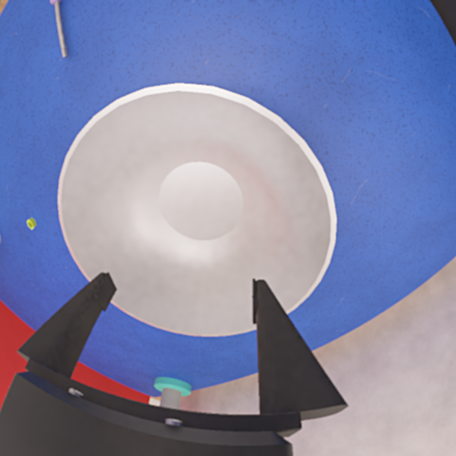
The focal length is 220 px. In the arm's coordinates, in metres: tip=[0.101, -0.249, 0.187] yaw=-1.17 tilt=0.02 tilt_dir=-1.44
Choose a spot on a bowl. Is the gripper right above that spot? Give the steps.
Bowl: pixel (196, 208)
Where the gripper would land: (203, 205)
Offset right in the image ≈ -0.007 m
Offset up in the image ≈ -0.003 m
Image right, in the arm's axes = (cos(yaw), sin(yaw)) = (cos(-1.17), sin(-1.17)) = (0.390, -0.921)
Image up, in the arm's axes = (-sin(yaw), cos(yaw)) = (0.921, 0.390)
Move = offset right × image right + offset up × image up = -0.007 × (0.390, -0.921) + (-0.003) × (0.921, 0.390) = (-0.005, 0.005) m
Goal = tip + move = (0.101, -0.249) + (-0.005, 0.005) = (0.096, -0.244) m
Length of the move = √((-0.005)² + 0.005²) = 0.007 m
Lined up (within 0.02 m)? 0.007 < 0.02, so yes
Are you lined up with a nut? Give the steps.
Nut: pixel (31, 223)
Where the gripper would land: (203, 205)
Offset right in the image ≈ -0.238 m
Offset up in the image ≈ -0.012 m
Image right, in the arm's axes = (cos(yaw), sin(yaw)) = (cos(-1.17), sin(-1.17)) = (0.390, -0.921)
Image up, in the arm's axes = (-sin(yaw), cos(yaw)) = (0.921, 0.390)
Move = offset right × image right + offset up × image up = -0.238 × (0.390, -0.921) + (-0.012) × (0.921, 0.390) = (-0.104, 0.215) m
Goal = tip + move = (0.101, -0.249) + (-0.104, 0.215) = (-0.003, -0.034) m
Length of the move = √((-0.104)² + 0.215²) = 0.239 m
Lined up (within 0.02 m)? 0.239 ≥ 0.02, so no
